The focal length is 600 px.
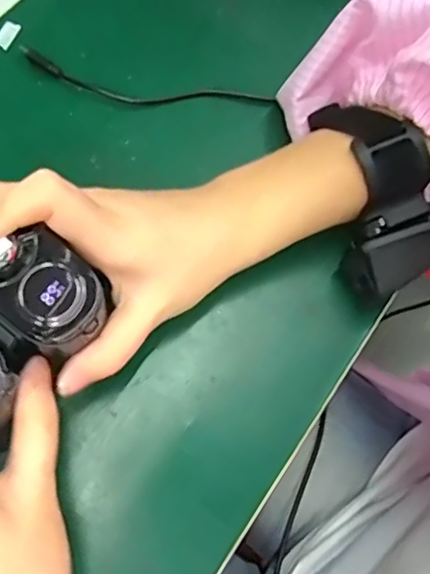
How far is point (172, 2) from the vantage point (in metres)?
0.394

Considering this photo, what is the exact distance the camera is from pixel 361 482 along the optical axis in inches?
17.96

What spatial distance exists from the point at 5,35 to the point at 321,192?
227mm

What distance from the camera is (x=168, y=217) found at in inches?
10.83

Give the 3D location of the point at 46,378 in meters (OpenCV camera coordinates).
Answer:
(-0.071, 0.038, 0.249)

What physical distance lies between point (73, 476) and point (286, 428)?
112mm

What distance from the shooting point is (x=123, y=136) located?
34.7cm

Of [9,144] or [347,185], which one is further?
[9,144]

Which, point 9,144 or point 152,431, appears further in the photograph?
point 9,144

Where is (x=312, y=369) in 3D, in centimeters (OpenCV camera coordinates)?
(5.2, 4.4, 32.7)

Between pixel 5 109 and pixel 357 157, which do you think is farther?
pixel 5 109

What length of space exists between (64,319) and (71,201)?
0.046 metres

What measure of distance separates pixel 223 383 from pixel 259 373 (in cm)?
2.0

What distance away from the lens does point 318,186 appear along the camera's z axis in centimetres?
29.1

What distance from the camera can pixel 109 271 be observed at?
0.842 feet

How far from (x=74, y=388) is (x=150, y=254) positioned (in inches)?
2.56

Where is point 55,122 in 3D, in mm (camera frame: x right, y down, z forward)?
(-96, -99, 347)

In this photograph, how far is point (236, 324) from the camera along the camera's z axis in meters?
0.321

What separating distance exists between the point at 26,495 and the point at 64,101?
228mm

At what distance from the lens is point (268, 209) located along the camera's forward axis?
29.3 cm

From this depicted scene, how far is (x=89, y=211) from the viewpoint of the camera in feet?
0.776

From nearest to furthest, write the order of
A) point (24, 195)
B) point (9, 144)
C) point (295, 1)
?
point (24, 195) < point (9, 144) < point (295, 1)

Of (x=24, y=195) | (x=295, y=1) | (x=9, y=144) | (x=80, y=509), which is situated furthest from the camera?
(x=295, y=1)
